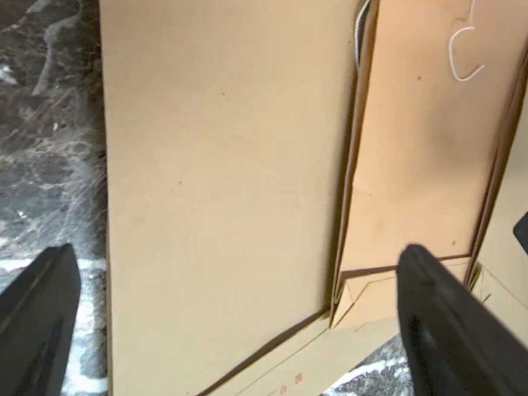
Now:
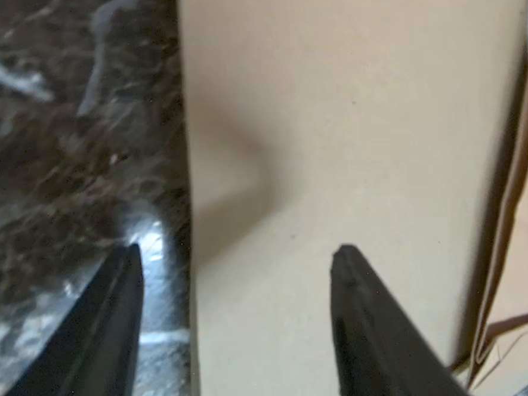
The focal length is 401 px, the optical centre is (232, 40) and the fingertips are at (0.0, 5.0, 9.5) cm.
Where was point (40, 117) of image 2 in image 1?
[7, 94]
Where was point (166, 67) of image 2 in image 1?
[93, 66]
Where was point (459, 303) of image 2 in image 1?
[321, 259]
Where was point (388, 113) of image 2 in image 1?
[251, 103]
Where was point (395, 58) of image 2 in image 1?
[253, 64]
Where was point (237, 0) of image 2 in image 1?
[142, 24]
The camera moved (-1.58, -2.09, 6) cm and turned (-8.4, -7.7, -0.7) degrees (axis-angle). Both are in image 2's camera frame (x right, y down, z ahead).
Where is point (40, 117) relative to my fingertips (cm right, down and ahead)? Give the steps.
Same point in image 1: (7, 94)
Lens distortion: small
With the camera's turn undone = (7, 94) rotated by (8.4, 7.7, 0.7) degrees = (75, 31)
Shift in y = 31 - 117 = -86 px
Pixels from centre = 31 - 40 = -9 px
Depth = (focal length * move down - pixels from centre * move ahead) / shift = (401 * (-2.09) - (-9) * 6) / (-86) = (-838.09 - (-54)) / (-86) = -784.09 / (-86) = 9.1 cm
Right of the camera: about -4.4 cm
Down from the camera: about 1.6 cm
Offset = (right, down, depth) - fingertips = (-4.4, 1.6, 9.1) - (0.0, 5.0, 9.5) = (-4.4, -3.4, -0.4) cm
If I closed now, would that point be between the fingertips? no
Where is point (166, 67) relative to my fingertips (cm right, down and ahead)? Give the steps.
Same point in image 1: (93, 66)
Lens distortion: small
With the camera's turn undone = (93, 66) rotated by (8.4, 7.7, 0.7) degrees = (151, 6)
Shift in y = 6 - 67 = -61 px
Pixels from centre = 6 - 40 = -34 px
Depth = (focal length * move down - pixels from centre * move ahead) / shift = (401 * (-2.09) - (-34) * 6) / (-61) = (-838.09 - (-204)) / (-61) = -634.09 / (-61) = 10.4 cm
Right of the camera = (x - centre x) * depth / focal length = (166 - 232) * 10.4 / 401 = -1.7 cm
Down from the camera = (y - centre y) * depth / focal length = (67 - 40) * 10.4 / 401 = 0.7 cm
Offset = (right, down, depth) - fingertips = (-1.7, 0.7, 10.4) - (0.0, 5.0, 9.5) = (-1.7, -4.3, 0.9) cm
If I closed now, would that point be between the fingertips? no
